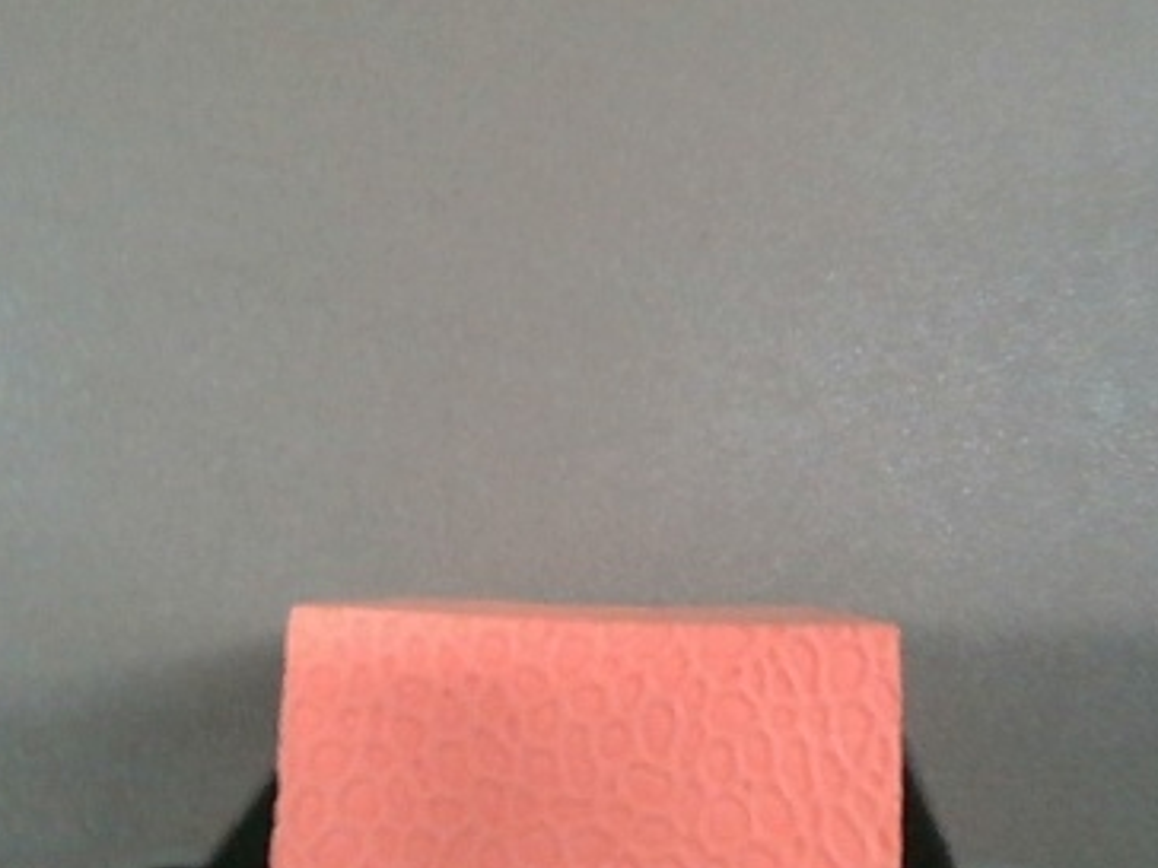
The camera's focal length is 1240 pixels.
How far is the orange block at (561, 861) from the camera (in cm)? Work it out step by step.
True span ≈ 5.9 cm
Edges: (271, 856), (898, 867)
Apparent span = √((898 - 271)² + (867 - 856)²) = 627 px
Depth = focal length × true span / apparent span = 1240 × 5.9 / 627 = 11.7 cm
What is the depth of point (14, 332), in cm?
17.1
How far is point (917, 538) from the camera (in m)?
0.18
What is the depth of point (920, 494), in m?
0.18
